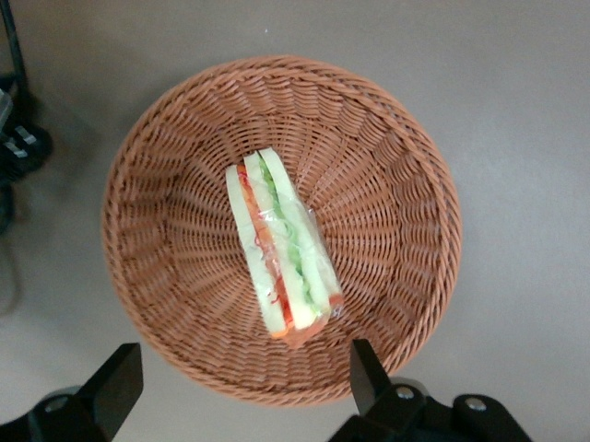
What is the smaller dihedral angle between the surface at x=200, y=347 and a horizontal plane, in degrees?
Roughly 57 deg

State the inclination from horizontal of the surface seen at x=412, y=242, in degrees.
Roughly 63 deg

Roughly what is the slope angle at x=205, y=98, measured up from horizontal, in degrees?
Roughly 65 deg

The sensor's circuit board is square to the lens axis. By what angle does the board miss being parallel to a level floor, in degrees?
Roughly 13 deg

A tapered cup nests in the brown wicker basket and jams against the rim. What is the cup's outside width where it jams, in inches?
Roughly 10.7 in

